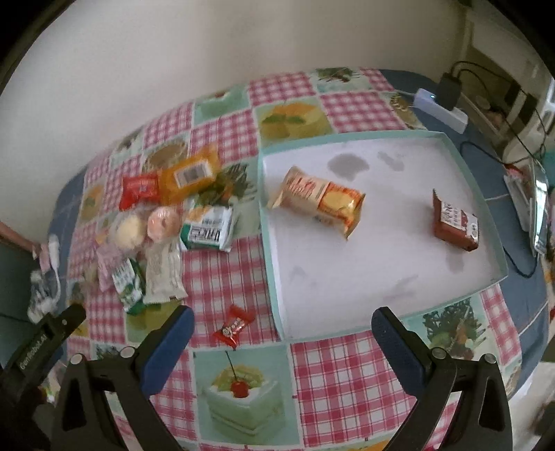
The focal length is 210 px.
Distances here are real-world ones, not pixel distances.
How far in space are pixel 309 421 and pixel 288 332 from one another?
10.2 centimetres

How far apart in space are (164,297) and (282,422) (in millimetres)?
202

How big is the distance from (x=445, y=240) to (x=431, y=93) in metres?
0.323

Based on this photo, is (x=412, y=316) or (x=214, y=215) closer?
(x=412, y=316)

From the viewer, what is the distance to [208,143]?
0.330 meters

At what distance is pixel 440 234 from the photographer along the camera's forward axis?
20.0 cm

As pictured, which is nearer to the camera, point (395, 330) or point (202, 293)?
point (395, 330)

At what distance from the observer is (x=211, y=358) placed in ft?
0.702

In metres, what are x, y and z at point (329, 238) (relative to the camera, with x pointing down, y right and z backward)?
(-0.007, 0.055, -0.237)

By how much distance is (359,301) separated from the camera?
0.209 m

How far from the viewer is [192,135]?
0.344 meters

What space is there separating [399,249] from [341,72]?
0.392m

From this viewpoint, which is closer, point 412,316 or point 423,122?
point 412,316

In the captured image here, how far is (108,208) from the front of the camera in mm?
337

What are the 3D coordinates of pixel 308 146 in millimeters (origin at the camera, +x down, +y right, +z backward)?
(-132, 37, -267)

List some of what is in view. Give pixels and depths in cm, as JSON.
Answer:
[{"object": "golden biscuit packet", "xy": [319, 201], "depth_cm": 21.2}, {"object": "small brown packet", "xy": [456, 221], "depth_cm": 18.8}, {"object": "checked tablecloth", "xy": [347, 381], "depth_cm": 17.6}]

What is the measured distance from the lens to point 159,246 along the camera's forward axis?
0.890ft

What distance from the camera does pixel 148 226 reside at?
9.60 inches
